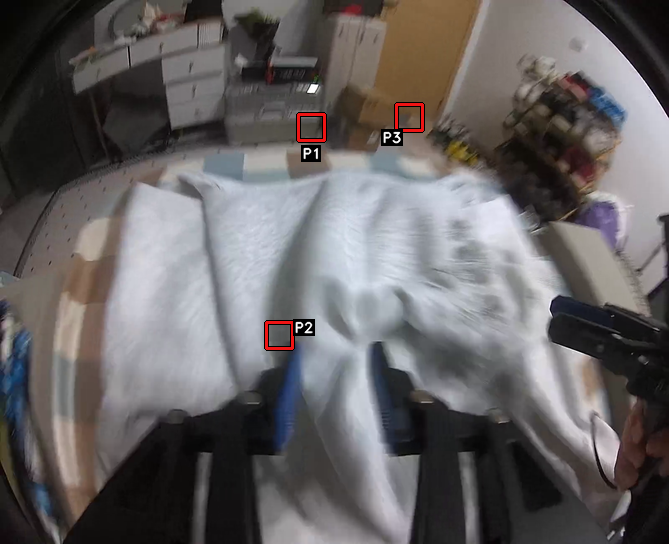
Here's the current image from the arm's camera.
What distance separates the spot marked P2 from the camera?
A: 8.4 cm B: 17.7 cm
B
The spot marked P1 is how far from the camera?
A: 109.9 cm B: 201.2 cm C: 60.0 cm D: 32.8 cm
A
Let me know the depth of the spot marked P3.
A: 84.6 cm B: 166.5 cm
B
